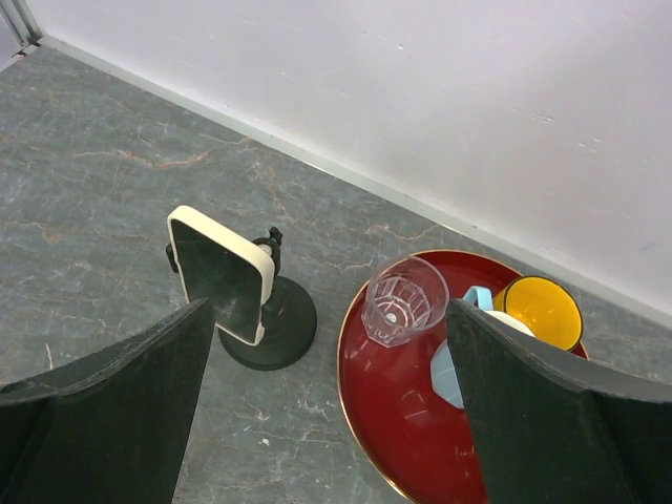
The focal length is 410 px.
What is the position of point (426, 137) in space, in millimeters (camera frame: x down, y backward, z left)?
(-147, -520, -117)

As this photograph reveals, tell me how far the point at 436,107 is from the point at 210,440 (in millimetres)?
442

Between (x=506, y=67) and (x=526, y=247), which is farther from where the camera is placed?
(x=526, y=247)

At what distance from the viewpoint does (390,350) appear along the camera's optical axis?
1.562 ft

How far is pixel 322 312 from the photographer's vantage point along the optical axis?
49.2 centimetres

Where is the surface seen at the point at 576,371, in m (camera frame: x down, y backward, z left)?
(0.024, -0.081, -0.048)

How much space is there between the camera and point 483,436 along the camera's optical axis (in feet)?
0.372

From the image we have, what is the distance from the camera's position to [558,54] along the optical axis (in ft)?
1.266

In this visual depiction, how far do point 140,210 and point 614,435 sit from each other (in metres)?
0.555

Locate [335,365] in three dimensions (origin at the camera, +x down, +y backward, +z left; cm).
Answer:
(12.8, -46.4, -0.1)

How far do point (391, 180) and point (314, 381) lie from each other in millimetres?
307

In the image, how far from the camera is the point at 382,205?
0.581 meters

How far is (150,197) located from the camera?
538 mm

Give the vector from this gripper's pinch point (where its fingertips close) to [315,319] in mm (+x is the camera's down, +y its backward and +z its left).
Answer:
(57, -326, 20)

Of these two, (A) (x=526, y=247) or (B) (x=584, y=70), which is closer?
(B) (x=584, y=70)

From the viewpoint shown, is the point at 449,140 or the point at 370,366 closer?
the point at 370,366

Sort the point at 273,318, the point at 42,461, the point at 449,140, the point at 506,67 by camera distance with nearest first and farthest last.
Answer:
the point at 42,461 < the point at 273,318 < the point at 506,67 < the point at 449,140

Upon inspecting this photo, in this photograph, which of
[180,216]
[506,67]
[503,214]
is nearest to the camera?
[180,216]

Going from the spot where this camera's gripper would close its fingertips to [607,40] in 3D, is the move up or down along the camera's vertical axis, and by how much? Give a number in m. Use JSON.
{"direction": "up", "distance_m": 0.210}

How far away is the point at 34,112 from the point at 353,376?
57.7cm

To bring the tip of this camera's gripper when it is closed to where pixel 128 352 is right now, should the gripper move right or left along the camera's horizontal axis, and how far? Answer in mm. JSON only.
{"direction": "left", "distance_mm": 46}

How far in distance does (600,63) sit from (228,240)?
376 mm

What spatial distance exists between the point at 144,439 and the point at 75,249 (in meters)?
0.478

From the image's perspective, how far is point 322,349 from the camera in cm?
47.0

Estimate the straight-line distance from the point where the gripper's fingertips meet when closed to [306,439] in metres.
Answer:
0.324

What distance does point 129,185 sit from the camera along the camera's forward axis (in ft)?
1.778

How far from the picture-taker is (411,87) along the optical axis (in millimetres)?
477
